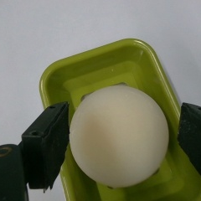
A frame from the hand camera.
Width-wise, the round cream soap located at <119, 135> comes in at seven centimetres.
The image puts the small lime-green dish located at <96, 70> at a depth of fifteen centimetres.
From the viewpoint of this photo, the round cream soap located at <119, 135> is eleven centimetres away.
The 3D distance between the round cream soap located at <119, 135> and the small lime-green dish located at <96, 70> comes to seven centimetres.
